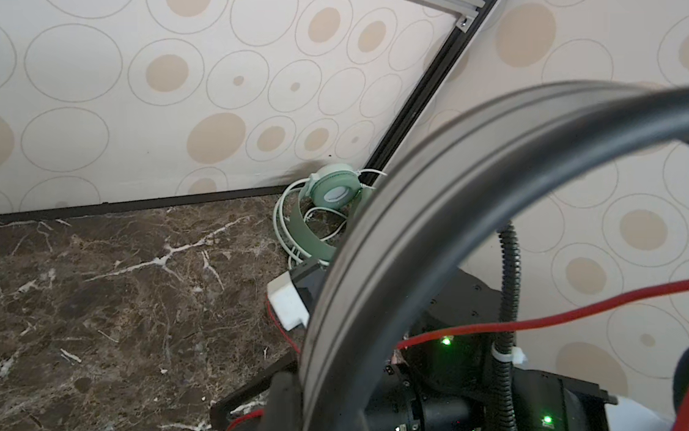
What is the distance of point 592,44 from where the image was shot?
26.54 inches

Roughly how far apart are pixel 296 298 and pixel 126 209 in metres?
0.44

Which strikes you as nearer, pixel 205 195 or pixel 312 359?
pixel 312 359

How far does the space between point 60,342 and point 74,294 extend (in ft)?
0.19

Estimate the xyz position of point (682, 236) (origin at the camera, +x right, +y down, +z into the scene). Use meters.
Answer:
(0.481, 0.023, 0.643)

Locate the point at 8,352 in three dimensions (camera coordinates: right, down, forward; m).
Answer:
(-0.363, 0.136, 0.431)

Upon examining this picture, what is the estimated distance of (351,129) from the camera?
86.4cm

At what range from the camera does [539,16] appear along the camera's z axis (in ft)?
2.35

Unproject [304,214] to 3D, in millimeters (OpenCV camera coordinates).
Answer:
(-81, -5, 804)

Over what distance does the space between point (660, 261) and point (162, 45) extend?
768 mm

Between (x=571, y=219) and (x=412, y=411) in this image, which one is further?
(x=571, y=219)

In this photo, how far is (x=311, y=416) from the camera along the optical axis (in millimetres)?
71

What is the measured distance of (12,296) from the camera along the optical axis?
18.18 inches

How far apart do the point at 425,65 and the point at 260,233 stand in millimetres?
464

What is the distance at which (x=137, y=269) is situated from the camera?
56.1 cm

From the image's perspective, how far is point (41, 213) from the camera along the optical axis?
0.55m

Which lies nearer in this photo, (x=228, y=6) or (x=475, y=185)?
(x=475, y=185)

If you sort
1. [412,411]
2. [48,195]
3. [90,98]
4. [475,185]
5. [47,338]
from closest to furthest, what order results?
[475,185]
[412,411]
[47,338]
[90,98]
[48,195]

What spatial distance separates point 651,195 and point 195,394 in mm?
693

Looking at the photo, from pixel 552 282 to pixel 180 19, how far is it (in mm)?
724

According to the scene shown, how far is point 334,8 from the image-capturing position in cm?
60.3

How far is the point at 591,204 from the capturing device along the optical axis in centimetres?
71.3

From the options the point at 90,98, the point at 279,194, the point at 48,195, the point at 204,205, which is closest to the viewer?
the point at 90,98
